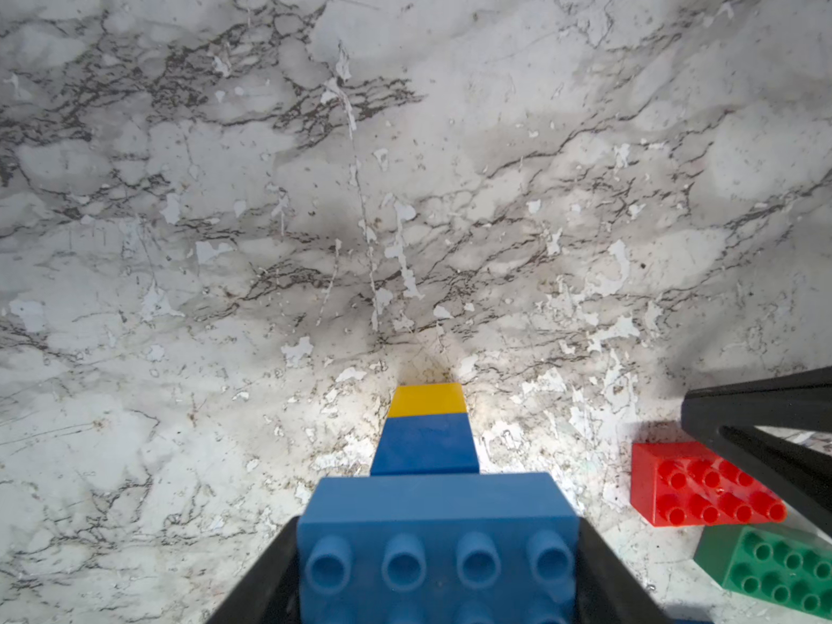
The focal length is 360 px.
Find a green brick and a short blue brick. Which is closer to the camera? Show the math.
Green brick: pixel (774, 564), depth ≈ 17.5 cm
Short blue brick: pixel (438, 559), depth ≈ 7.5 cm
Depths: 7.5 < 17.5
Closer to the camera: short blue brick
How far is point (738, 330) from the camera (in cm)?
18.6
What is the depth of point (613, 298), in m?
0.182
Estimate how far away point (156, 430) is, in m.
0.179
